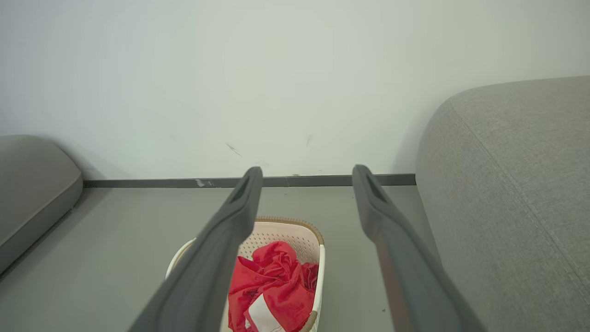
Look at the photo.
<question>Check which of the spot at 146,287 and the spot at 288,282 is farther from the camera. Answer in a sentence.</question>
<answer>The more distant is the spot at 146,287.</answer>
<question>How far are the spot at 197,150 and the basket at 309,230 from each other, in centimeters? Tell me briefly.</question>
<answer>roughly 49.7 cm</answer>
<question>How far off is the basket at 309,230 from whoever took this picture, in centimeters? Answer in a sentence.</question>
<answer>It's 46.9 cm away.</answer>
